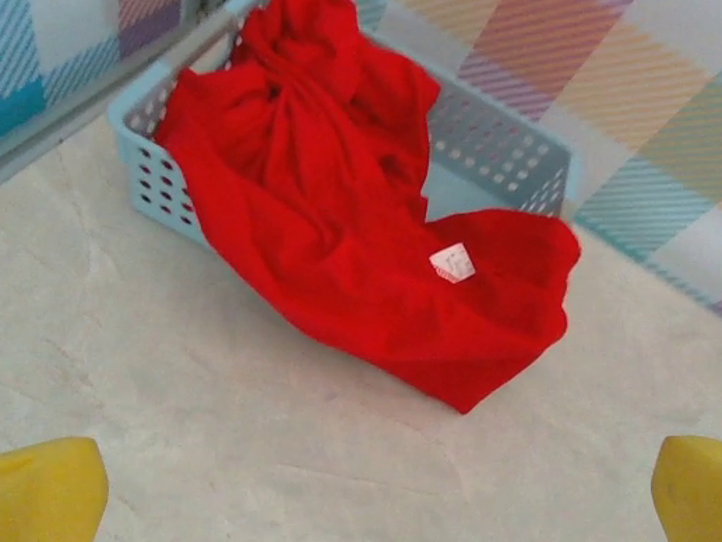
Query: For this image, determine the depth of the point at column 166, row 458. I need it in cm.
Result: Approximately 30.6 cm
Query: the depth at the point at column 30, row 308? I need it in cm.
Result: Approximately 32.3 cm
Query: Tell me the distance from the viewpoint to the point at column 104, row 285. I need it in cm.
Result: Approximately 34.4 cm
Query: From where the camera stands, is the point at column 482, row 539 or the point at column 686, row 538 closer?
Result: The point at column 686, row 538
